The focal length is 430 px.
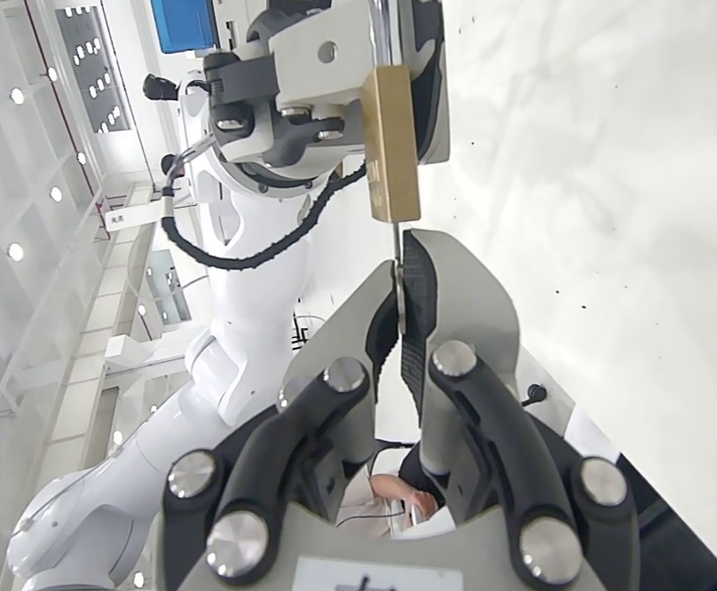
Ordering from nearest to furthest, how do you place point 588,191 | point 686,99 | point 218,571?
1. point 218,571
2. point 686,99
3. point 588,191

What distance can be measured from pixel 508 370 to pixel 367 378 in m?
0.033

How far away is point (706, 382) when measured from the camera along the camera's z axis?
20.7 cm

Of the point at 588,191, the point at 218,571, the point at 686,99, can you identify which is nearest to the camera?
the point at 218,571

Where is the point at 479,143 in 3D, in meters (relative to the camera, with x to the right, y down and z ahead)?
(0.110, -0.137, 0.362)

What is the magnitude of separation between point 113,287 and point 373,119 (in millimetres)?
7420

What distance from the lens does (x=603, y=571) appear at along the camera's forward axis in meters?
0.065

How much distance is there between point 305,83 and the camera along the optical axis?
150mm

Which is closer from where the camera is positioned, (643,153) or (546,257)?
(643,153)

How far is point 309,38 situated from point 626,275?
8.62 inches

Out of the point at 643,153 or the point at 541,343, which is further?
the point at 541,343

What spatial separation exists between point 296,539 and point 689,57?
248mm

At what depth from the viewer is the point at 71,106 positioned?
19.915 ft

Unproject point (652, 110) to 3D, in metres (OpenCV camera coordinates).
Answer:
(0.154, -0.096, 0.202)

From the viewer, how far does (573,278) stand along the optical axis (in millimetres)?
287

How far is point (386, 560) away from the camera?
0.068m

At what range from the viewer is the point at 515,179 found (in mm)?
325

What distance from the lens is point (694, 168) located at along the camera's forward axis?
188mm

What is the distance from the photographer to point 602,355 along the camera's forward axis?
27.8 cm

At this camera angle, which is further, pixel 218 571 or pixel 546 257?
pixel 546 257

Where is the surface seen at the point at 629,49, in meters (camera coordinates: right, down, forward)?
(0.147, -0.133, 0.206)

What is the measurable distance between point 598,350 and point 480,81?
23.5cm

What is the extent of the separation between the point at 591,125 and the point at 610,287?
0.101 meters
